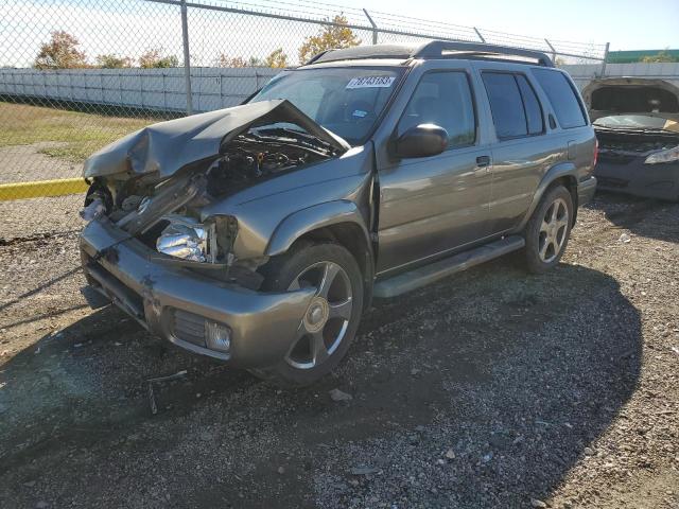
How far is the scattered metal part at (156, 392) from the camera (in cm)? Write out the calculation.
Edges: (186, 369), (152, 414)
Physical size ≈ 33.7 cm
Size in pixels = √((186 − 152)² + (414 − 369)²) = 56 px
Focal length ≈ 550 px
Depth = focal length × physical size / size in pixels = 550 × 33.7 / 56 = 331.0 cm
